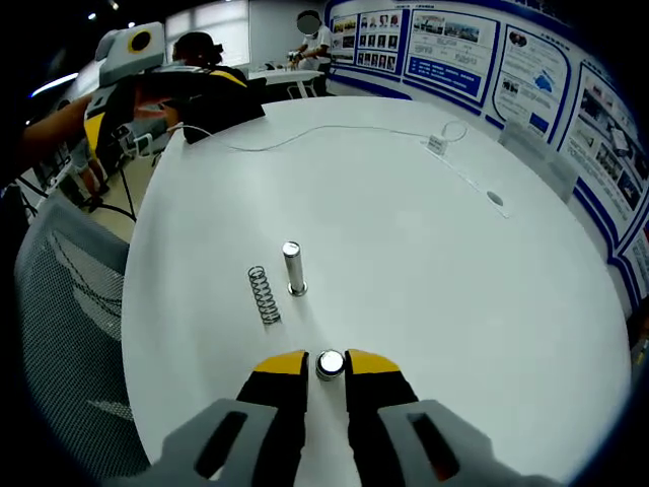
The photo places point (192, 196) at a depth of 0.265 metres.
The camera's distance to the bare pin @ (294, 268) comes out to 0.151 metres.
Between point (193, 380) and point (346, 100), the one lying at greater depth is point (346, 100).
